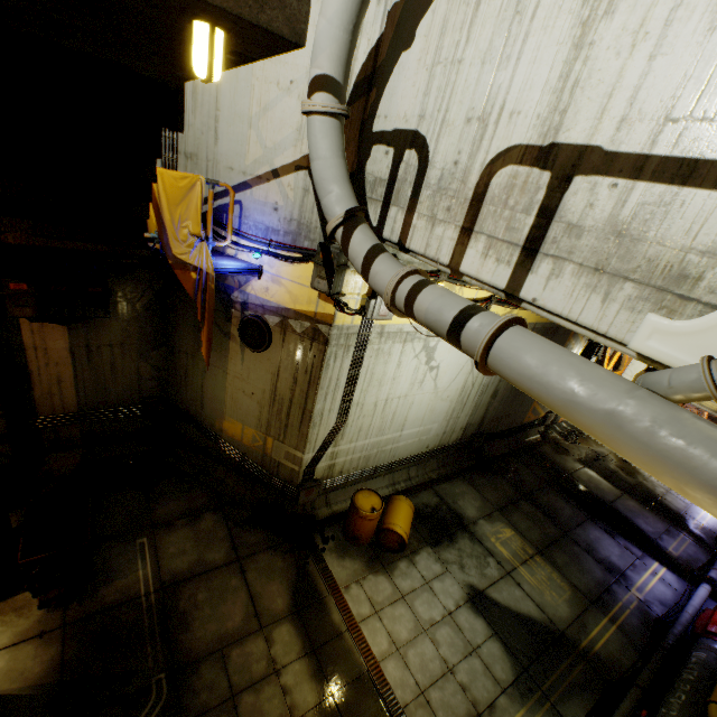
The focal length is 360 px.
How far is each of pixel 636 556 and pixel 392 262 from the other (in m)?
12.4

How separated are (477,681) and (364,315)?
24.4 feet

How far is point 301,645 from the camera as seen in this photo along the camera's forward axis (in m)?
6.78

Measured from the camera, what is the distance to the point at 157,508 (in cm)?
855

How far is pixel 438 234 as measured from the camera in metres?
4.47

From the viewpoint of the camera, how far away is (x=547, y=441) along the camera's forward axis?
50.4 ft

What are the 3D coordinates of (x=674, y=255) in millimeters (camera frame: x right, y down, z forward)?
(2328, -754, 2637)

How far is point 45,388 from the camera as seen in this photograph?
26.1 ft

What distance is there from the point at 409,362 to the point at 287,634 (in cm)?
611

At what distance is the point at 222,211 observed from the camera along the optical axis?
23.0ft

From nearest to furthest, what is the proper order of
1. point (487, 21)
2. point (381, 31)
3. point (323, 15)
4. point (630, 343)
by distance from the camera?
1. point (630, 343)
2. point (487, 21)
3. point (323, 15)
4. point (381, 31)

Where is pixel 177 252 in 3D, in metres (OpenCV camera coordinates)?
(-3.14, -1.84, 6.23)

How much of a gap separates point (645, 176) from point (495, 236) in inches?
51.6

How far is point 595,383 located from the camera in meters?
2.65

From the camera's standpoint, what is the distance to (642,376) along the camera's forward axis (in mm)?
2764

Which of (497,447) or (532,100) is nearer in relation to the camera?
(532,100)

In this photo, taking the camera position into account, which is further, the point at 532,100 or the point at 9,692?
the point at 9,692

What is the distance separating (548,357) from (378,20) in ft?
17.5

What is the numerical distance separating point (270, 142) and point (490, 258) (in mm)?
4580

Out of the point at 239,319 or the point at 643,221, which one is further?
the point at 239,319

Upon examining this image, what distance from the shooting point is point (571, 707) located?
6922 millimetres

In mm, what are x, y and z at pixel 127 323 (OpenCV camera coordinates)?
(-5289, -807, 8195)

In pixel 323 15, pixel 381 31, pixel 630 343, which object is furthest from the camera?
pixel 381 31
